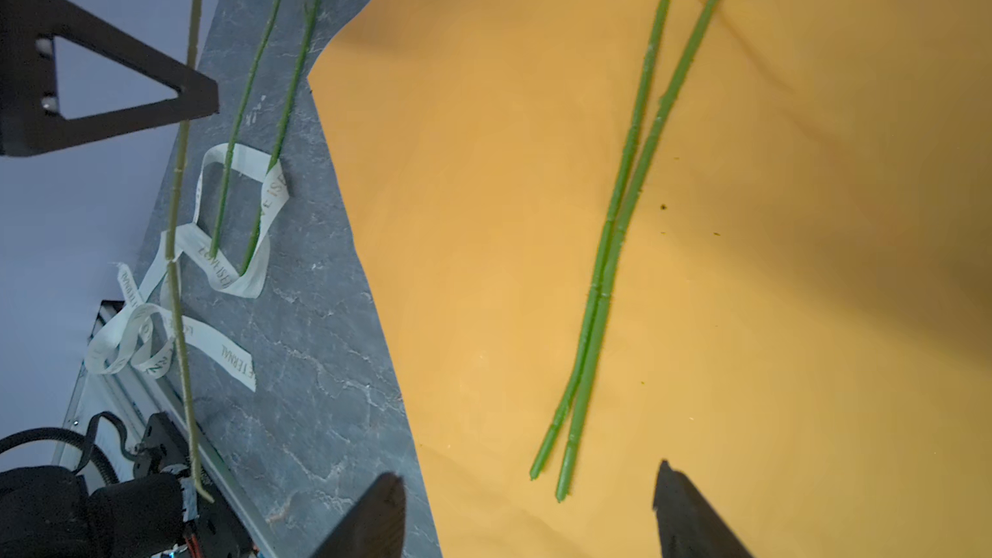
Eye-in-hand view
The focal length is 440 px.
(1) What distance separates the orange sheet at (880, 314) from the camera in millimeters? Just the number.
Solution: 180
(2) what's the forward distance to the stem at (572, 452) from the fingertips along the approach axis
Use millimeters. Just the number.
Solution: 101
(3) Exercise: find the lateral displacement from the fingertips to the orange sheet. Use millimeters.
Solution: 146 to the right
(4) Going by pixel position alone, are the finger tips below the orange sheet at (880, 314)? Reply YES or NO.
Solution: YES.
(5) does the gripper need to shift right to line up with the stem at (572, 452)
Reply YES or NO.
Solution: YES.
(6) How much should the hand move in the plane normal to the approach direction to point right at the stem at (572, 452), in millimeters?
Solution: 25 to the right; 109 down
